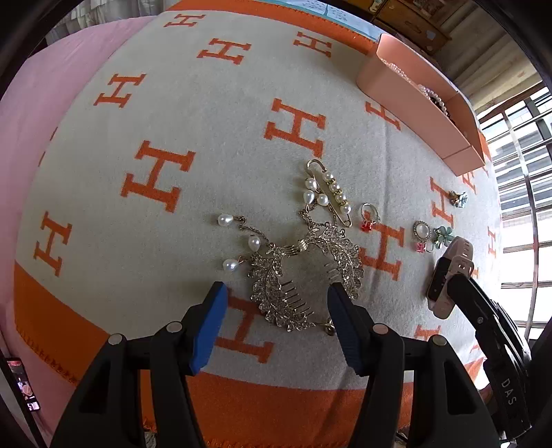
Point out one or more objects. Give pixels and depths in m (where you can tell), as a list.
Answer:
- pearl-faced ring (421,231)
- rhinestone hair comb (286,286): 0.126 m
- watch (445,275)
- red-stone ring (369,220)
- green flower clip (441,236): 0.161 m
- pearl pin (331,192): 0.140 m

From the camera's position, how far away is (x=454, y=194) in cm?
17.6

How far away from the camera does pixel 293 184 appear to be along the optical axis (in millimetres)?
136

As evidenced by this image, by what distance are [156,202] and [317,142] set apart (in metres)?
0.119

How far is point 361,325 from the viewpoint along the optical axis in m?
0.077

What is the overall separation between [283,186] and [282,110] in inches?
2.55

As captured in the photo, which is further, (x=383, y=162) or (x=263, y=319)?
(x=383, y=162)

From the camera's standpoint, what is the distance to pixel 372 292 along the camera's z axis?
13.8 cm

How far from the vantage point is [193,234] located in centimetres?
12.0

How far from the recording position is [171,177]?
12.1 centimetres

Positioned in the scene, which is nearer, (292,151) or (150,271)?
(150,271)

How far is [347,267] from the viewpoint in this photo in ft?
0.445

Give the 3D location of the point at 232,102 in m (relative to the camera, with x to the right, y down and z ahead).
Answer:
(-0.032, -0.100, 0.137)

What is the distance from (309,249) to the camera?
132mm

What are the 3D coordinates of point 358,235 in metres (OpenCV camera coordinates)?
(0.059, 0.002, 0.141)

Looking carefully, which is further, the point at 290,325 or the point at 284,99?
the point at 284,99

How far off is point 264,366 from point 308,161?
14.2 centimetres

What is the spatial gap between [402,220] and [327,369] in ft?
0.426
